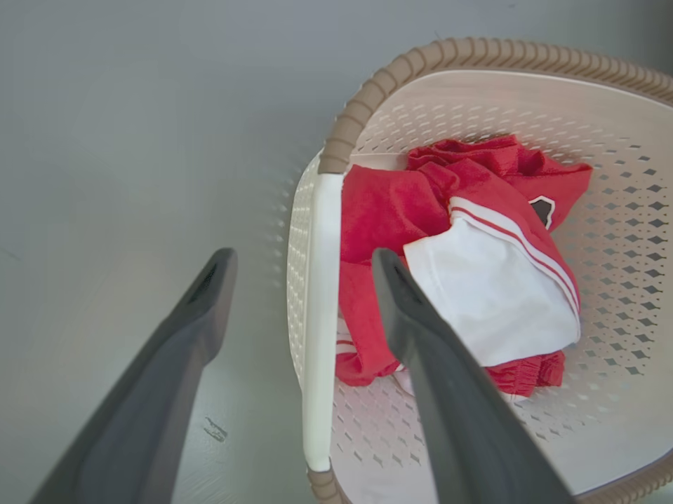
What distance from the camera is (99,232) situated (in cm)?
21.3

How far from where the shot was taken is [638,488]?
0.191 m

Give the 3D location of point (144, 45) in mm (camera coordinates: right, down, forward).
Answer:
(-128, -139, 208)

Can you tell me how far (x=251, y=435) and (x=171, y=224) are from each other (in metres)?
0.180

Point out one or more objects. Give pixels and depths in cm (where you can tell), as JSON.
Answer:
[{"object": "white handle", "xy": [321, 315]}, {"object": "clothes", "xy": [475, 280], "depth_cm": 21.6}, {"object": "basket", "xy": [638, 231]}]

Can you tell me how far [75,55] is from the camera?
192 mm

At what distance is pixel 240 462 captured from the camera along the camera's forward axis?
0.271m

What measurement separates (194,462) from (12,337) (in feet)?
0.528

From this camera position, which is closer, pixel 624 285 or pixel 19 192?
pixel 19 192

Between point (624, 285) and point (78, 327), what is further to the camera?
point (624, 285)

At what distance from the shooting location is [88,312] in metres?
0.217

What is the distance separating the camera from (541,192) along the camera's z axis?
0.253 meters

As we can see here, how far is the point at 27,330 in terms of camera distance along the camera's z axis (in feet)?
0.666

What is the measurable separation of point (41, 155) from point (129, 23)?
0.105 m

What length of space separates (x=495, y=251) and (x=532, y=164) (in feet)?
0.272

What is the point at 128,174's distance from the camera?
21.6cm

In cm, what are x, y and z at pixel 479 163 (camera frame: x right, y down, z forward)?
(9.2, -5.7, 23.1)

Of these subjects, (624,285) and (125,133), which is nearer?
(125,133)
